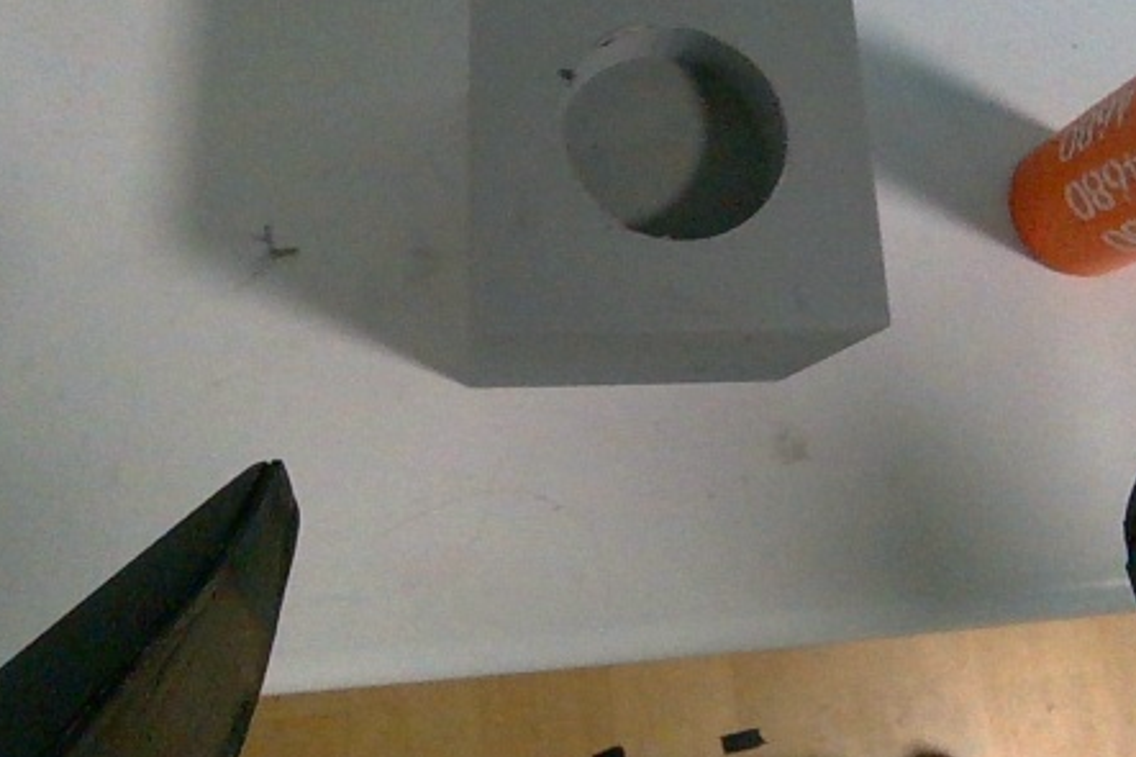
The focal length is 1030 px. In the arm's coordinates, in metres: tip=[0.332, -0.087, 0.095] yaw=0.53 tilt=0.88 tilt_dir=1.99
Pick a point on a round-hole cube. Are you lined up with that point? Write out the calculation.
Round-hole cube: at (673, 162)
Where the gripper would land if lowered straight down: (525, 568)
Offset right in the picture ≈ 0.024 m
Offset up in the picture ≈ 0.087 m
Picture right, in the arm's axes = (cos(yaw), sin(yaw)) = (cos(0.53), sin(0.53)) = (0.863, 0.506)
Picture up, in the arm's axes = (-sin(yaw), cos(yaw)) = (-0.506, 0.863)
Move = offset right × picture right + offset up × picture up = 0.024 × (0.863, 0.506) + 0.087 × (-0.506, 0.863) = (-0.023, 0.087) m
New position = tip + move = (0.332, -0.087) + (-0.023, 0.087) = (0.309, 0.000) m
Distance to move = √((-0.023)² + 0.087²) = 0.090 m
Lined up (within 0.02 m)? 0.090 ≥ 0.02, so no
